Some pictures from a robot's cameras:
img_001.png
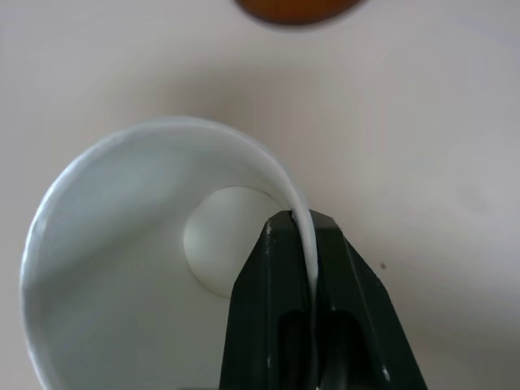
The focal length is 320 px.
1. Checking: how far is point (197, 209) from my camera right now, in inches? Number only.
5
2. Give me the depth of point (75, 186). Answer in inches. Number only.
3
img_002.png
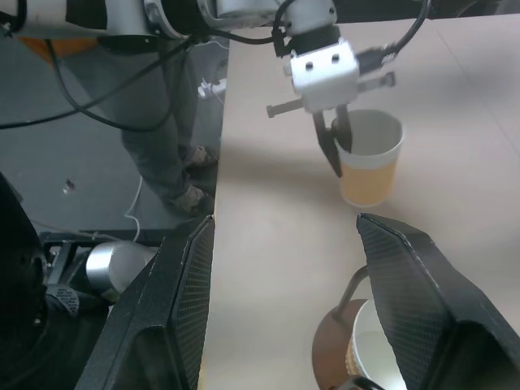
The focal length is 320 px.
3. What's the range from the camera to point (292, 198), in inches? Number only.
15
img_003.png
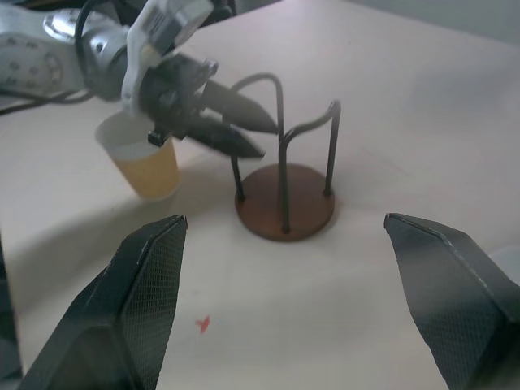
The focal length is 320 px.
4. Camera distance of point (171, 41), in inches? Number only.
8
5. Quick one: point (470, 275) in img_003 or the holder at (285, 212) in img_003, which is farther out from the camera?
holder at (285, 212) in img_003
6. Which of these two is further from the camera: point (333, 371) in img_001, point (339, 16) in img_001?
point (339, 16) in img_001
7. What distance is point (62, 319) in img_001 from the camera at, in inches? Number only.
3
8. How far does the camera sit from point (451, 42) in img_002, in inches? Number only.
22
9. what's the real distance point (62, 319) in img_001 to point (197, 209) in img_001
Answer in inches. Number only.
3
